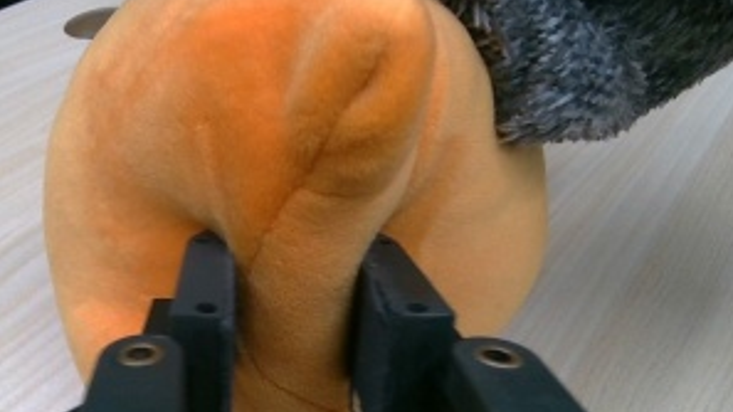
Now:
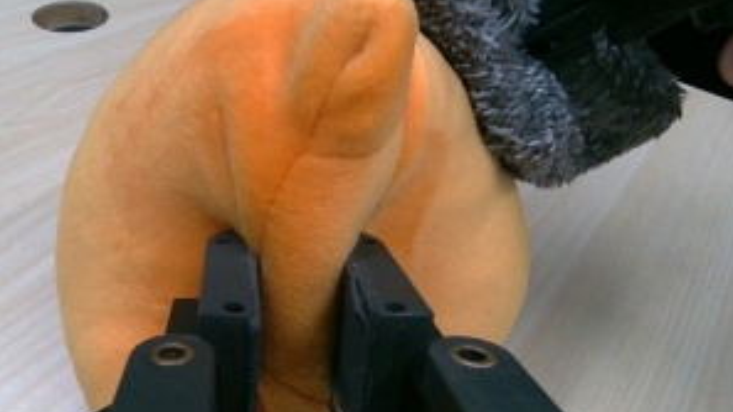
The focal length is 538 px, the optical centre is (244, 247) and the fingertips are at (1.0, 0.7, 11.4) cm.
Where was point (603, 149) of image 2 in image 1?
[668, 83]
